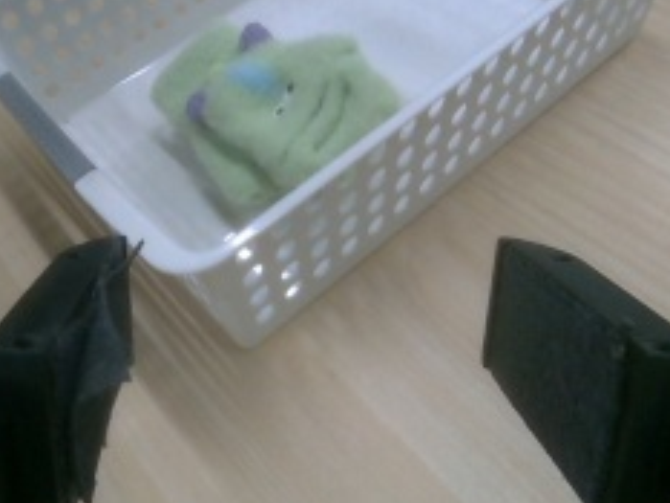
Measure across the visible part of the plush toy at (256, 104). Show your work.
Real span ≈ 8.7 cm
Opposite edges: (194, 150), (347, 38)
Span in pixels = sqrt((347 - 194)^2 + (150 - 38)^2) = 190 px
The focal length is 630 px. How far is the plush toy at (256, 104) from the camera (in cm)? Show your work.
Depth = focal length * real span / span in pixels = 630 * 8.7 / 190 = 28.8 cm
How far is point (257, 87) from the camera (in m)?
0.286
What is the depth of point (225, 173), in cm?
28.9
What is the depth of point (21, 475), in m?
0.065
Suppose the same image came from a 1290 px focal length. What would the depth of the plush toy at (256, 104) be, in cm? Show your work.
Depth = focal length * real span / span in pixels = 1290 * 8.7 / 190 = 59.1 cm
